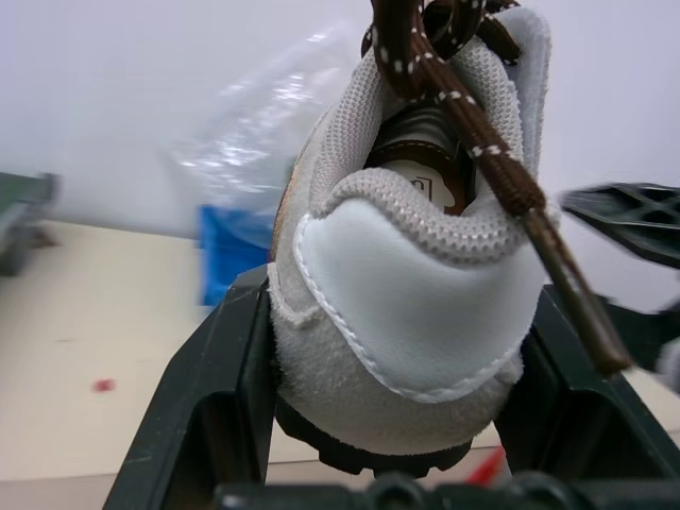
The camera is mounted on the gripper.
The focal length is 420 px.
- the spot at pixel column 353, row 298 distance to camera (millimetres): 62
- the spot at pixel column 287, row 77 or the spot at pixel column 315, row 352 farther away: spot at pixel column 287, row 77
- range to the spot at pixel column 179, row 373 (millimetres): 64
